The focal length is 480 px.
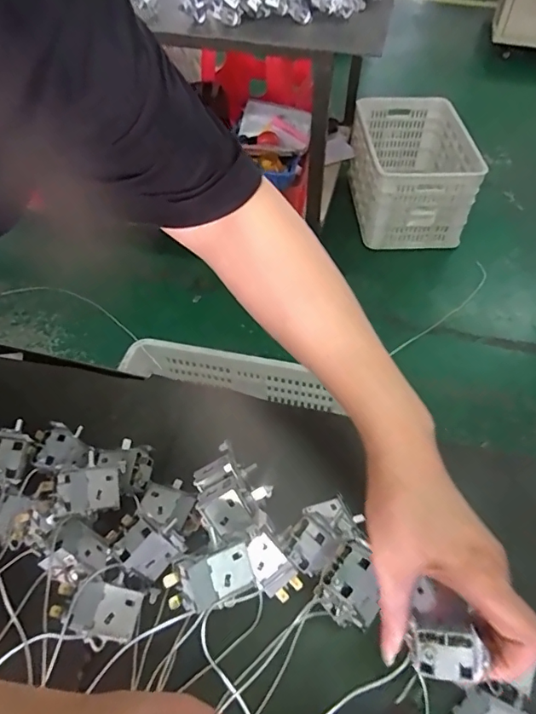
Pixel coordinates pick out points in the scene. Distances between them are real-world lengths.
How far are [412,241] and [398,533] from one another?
1502 millimetres

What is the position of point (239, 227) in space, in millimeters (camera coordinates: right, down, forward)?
(-19, -91, 334)

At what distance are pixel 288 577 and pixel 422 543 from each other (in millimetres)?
142

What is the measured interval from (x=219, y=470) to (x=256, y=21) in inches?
43.53

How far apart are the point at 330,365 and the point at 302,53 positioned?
1.054 m

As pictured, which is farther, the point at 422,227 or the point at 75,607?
the point at 422,227

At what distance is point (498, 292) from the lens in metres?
1.592

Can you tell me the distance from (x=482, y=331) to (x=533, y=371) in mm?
190

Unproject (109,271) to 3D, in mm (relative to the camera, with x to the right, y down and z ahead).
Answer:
(-520, -282, 1593)

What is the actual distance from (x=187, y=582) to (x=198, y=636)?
0.038 m

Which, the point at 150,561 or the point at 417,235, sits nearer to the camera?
the point at 150,561

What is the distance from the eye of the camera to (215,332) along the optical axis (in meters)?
1.536

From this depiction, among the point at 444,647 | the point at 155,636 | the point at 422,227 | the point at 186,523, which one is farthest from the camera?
the point at 422,227

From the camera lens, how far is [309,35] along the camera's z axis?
3.482 ft

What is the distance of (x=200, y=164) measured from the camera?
12.20 inches

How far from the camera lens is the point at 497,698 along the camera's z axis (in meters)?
0.323

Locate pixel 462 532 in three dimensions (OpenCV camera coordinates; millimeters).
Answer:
(111, 100, 274)

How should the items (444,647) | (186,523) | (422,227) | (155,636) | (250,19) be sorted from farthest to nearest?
(422,227), (250,19), (186,523), (155,636), (444,647)

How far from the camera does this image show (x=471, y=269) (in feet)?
5.580

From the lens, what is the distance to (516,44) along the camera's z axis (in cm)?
226.9

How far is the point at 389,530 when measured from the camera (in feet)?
0.948

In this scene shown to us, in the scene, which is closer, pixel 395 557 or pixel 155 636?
pixel 395 557

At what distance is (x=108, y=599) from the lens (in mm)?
338
